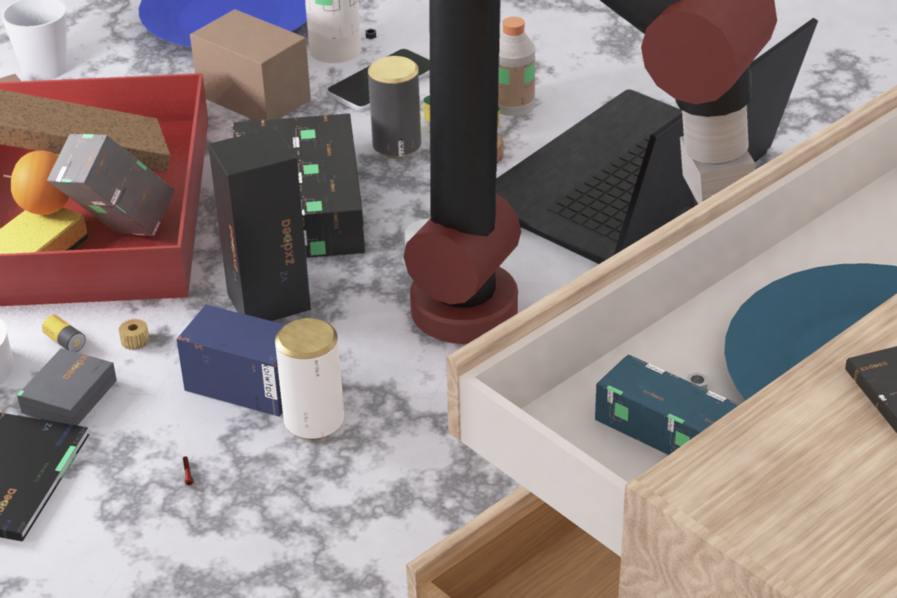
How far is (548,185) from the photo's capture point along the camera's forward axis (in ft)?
7.30

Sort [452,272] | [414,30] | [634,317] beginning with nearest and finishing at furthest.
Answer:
1. [634,317]
2. [452,272]
3. [414,30]

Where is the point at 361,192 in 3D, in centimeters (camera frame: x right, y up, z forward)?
(-11.2, 13.9, 224.5)

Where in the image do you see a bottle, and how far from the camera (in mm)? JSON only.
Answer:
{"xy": [516, 68], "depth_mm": 2336}

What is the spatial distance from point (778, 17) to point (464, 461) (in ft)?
3.48

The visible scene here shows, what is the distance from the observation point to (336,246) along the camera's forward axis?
6.981 feet

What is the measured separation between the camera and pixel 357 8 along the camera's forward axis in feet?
8.15

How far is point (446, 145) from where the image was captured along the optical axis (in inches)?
73.17

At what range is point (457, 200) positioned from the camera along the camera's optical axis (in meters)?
1.90

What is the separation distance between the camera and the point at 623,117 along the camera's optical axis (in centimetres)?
235.0

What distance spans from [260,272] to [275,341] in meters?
0.13

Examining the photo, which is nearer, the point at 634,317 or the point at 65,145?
the point at 634,317

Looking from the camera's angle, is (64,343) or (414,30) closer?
(64,343)

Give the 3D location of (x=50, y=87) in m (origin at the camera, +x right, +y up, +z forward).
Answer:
(-0.539, 0.287, 2.344)

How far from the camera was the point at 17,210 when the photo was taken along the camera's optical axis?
2225 millimetres

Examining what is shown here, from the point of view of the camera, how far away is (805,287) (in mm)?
1440

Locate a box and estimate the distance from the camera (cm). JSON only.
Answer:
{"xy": [111, 184], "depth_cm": 207.9}

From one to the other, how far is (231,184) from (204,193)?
0.36 metres

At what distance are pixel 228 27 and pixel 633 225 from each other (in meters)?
0.69
